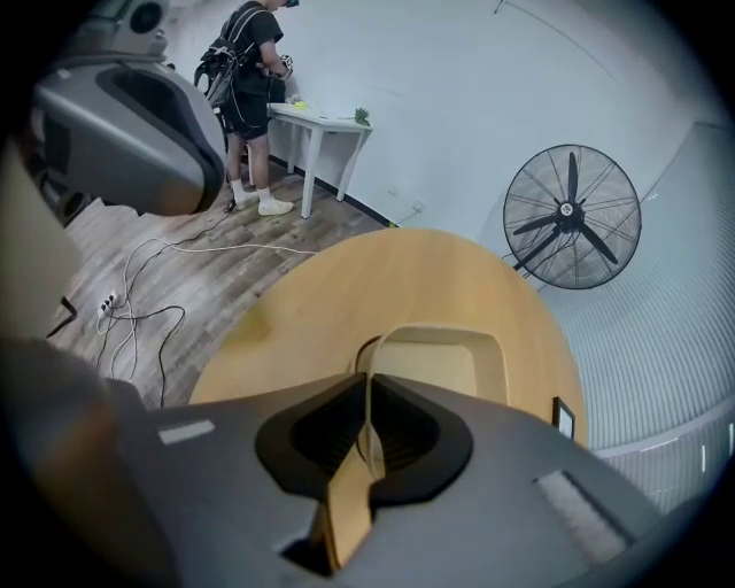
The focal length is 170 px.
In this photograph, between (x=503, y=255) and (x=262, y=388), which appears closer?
(x=262, y=388)

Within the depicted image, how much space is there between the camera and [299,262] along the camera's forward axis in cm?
110.4

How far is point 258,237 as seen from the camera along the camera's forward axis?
42.88 inches

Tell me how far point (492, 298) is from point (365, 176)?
153.0 centimetres

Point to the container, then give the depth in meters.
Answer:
(442, 361), 0.161 meters

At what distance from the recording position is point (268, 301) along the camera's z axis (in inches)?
6.93

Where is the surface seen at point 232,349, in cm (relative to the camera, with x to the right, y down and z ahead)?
(-13.3, 5.9, 13.7)

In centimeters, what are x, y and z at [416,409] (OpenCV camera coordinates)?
(2.1, 5.6, 7.0)

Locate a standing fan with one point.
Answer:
(572, 218)

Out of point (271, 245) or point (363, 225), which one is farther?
point (363, 225)

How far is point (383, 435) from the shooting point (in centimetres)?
9.1

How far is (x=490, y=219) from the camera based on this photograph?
111.8 cm

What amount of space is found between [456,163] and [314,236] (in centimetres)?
119.1

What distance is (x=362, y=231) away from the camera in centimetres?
151.8

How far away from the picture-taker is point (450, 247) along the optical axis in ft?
1.241

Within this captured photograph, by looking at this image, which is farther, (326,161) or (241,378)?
(326,161)

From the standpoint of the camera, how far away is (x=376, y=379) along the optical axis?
0.102 meters

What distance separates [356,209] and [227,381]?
70.38 inches

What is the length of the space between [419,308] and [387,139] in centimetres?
148.7
